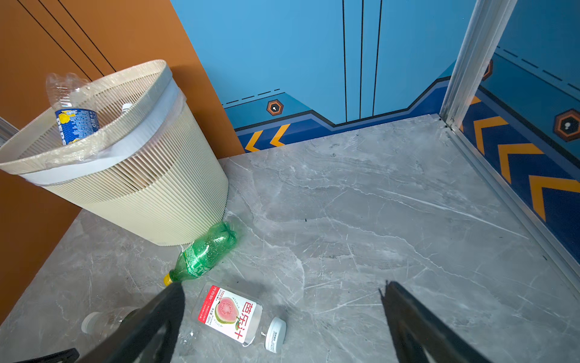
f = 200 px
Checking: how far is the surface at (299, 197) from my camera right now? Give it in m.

around 0.49 m

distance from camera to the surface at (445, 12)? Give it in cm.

around 41 cm

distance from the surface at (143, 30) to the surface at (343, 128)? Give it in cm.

around 52 cm

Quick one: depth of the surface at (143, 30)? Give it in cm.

around 42 cm

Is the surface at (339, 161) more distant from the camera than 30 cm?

yes

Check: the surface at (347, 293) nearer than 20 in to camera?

yes

